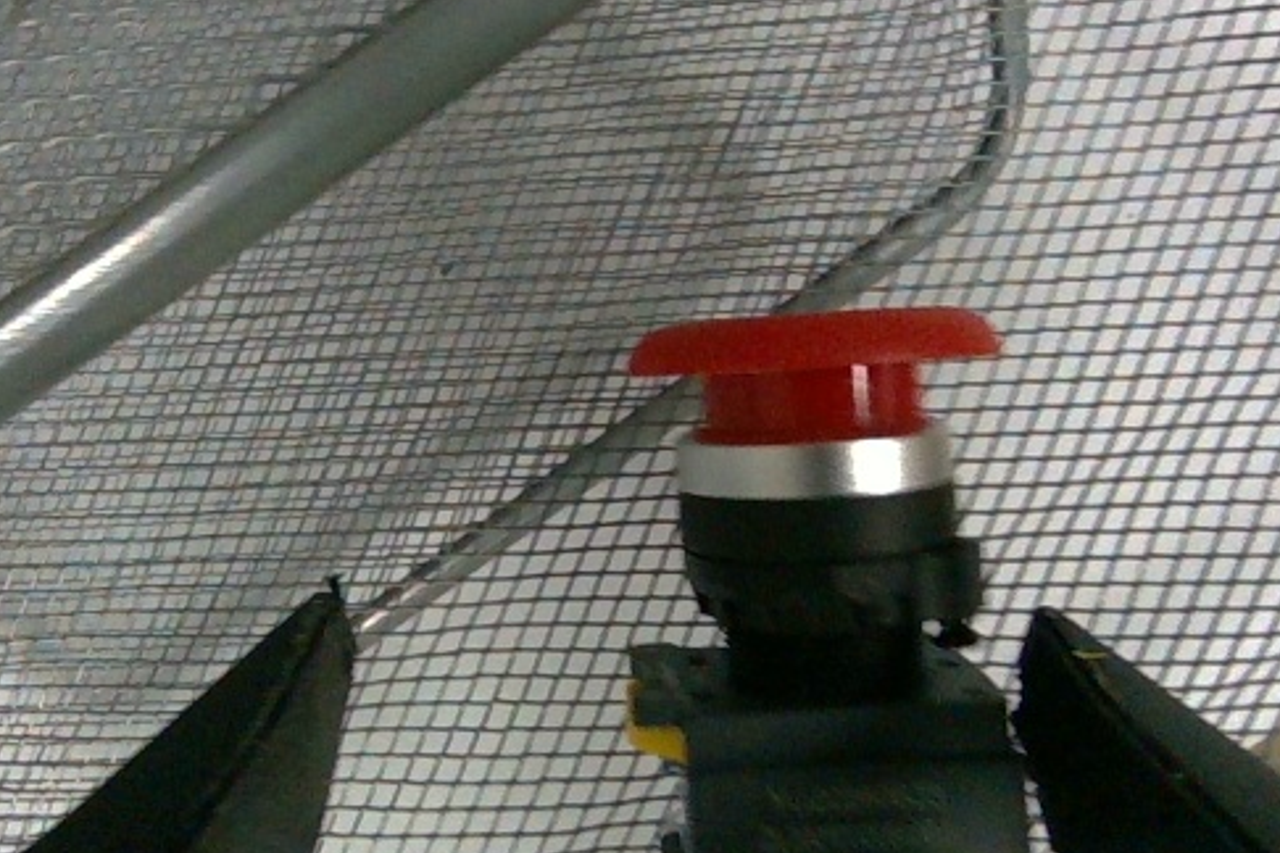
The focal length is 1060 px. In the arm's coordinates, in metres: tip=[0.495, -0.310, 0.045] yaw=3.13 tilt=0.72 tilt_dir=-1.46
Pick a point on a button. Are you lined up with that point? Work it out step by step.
Button: pixel (817, 525)
Spot straight below the gripper: (665, 599)
Offset right in the picture ≈ 0.013 m
Offset up in the picture ≈ 0.006 m
Picture right, in the arm's axes = (cos(yaw), sin(yaw)) = (cos(3.13), sin(3.13)) = (-1.000, 0.012)
Picture up, in the arm's axes = (-sin(yaw), cos(yaw)) = (-0.012, -1.000)
Move = offset right × picture right + offset up × picture up = 0.013 × (-1.000, 0.012) + 0.006 × (-0.012, -1.000) = (-0.013, -0.006) m
Target = tip + move = (0.495, -0.310) + (-0.013, -0.006) = (0.482, -0.316) m
Distance to move = √((-0.013)² + (-0.006)²) = 0.014 m
Lined up (within 0.02 m)? 0.014 < 0.02, so yes
